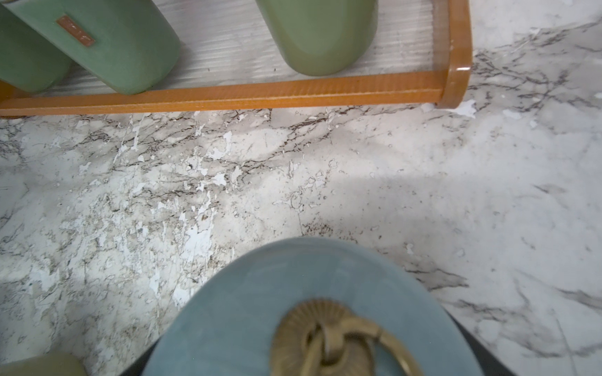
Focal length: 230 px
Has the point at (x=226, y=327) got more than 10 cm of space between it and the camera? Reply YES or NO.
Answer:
NO
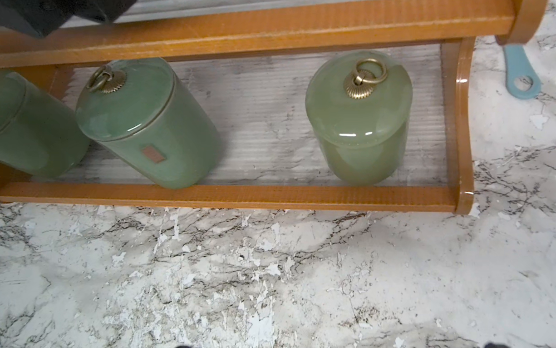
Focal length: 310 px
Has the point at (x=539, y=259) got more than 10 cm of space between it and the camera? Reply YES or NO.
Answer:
YES
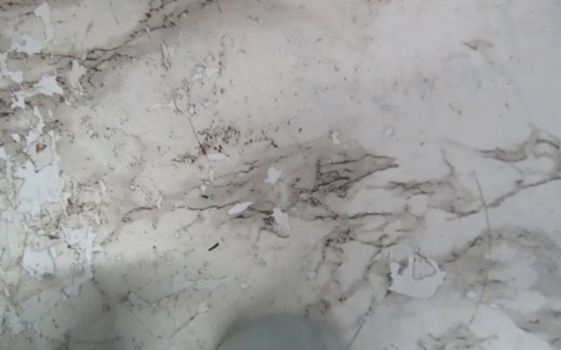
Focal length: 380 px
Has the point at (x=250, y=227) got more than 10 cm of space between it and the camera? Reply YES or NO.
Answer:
YES
